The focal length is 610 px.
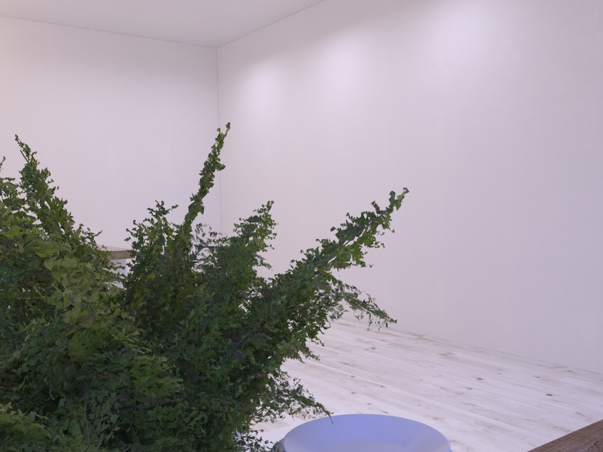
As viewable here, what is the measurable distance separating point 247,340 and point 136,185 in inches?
258

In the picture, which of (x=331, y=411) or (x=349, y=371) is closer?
(x=331, y=411)

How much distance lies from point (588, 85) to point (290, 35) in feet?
10.5

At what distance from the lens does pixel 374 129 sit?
5220mm

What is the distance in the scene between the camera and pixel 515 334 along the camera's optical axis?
13.7ft

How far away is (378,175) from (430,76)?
0.92 m

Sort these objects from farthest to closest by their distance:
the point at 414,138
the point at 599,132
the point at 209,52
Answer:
1. the point at 209,52
2. the point at 414,138
3. the point at 599,132

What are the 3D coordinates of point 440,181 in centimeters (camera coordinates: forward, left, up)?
(466, -105, 34)

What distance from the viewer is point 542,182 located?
157 inches

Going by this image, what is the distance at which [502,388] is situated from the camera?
3472 millimetres

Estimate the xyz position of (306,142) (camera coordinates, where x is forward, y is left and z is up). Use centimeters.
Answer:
(599, -5, 82)

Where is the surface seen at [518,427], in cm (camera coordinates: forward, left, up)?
(287, -102, -95)

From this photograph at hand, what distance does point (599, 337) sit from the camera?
3.72m

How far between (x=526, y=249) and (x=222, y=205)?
411 cm

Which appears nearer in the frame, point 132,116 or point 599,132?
point 599,132

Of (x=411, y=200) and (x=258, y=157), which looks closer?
(x=411, y=200)

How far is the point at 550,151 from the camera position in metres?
3.94

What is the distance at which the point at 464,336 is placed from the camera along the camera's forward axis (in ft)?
14.9

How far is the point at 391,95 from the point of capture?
5.05 m

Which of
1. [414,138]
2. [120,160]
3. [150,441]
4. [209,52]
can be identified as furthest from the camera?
[209,52]

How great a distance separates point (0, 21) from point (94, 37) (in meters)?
0.91

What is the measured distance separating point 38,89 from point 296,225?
2936 mm

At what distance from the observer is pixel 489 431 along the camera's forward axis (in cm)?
282
